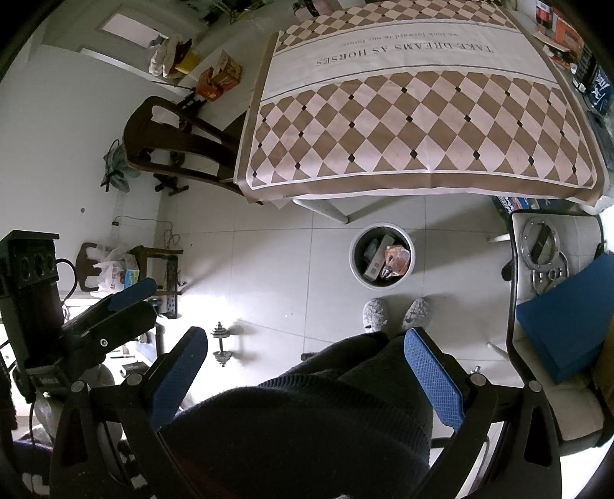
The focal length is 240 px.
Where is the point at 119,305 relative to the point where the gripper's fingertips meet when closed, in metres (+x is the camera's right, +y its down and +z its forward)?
(-0.172, 0.004, 0.034)

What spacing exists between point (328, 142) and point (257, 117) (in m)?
0.248

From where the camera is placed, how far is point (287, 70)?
50.1 centimetres

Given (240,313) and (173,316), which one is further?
(173,316)

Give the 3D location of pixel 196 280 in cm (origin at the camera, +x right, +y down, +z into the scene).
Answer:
(-84.3, 14.4, 167.5)

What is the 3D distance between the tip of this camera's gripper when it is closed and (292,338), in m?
1.193

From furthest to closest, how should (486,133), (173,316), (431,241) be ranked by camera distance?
(173,316) → (431,241) → (486,133)

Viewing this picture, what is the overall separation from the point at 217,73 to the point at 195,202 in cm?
122.1

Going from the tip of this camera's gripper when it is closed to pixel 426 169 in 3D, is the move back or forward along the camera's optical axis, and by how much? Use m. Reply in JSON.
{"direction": "forward", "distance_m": 0.223}

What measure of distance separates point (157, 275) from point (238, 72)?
2.092 metres

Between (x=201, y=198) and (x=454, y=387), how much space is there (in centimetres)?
194.9

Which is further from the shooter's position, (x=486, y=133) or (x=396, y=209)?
(x=396, y=209)

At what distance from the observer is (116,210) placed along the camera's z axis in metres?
1.530

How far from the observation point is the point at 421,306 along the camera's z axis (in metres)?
0.907

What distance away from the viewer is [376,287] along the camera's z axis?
0.804m

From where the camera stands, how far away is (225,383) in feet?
4.890

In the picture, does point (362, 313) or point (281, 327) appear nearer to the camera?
point (362, 313)

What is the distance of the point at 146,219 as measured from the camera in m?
1.848

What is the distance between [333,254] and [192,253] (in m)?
1.167

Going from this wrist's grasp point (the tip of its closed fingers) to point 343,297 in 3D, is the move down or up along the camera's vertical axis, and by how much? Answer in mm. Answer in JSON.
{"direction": "down", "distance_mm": 141}

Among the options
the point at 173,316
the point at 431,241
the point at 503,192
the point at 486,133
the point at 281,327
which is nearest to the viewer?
the point at 486,133

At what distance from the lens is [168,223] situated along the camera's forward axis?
193.9 cm

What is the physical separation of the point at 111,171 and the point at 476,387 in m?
2.061

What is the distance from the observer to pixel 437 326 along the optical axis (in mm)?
913

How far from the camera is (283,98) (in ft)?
1.632

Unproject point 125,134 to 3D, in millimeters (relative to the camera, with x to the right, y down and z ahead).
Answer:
(-740, -519, 646)

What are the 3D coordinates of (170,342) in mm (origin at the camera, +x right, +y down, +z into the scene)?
(-1269, 763, 1858)
